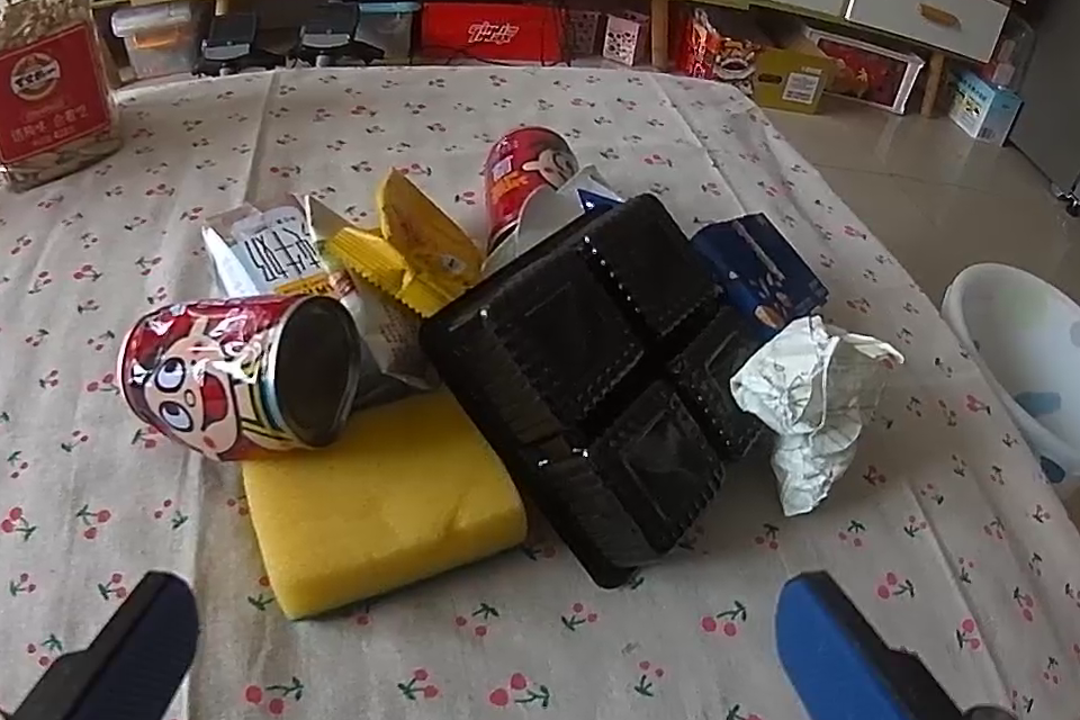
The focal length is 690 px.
Was the camera aimed too far left to have the crumpled paper at (x=811, y=397) centred?
yes
Pushing the blue carton at (x=759, y=269) from its right side in the image, would it travel toward the edge or the middle of the photo?
the middle
